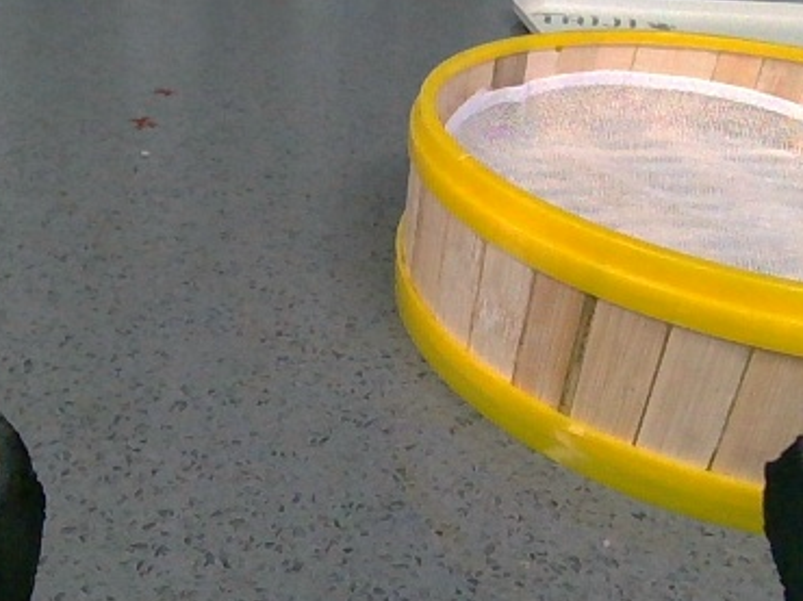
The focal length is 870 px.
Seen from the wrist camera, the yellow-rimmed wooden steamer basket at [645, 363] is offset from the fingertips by 7cm right.
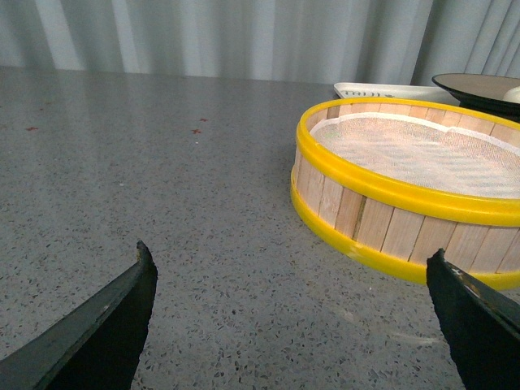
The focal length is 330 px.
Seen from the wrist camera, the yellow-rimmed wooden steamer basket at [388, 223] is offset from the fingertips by 7cm right.
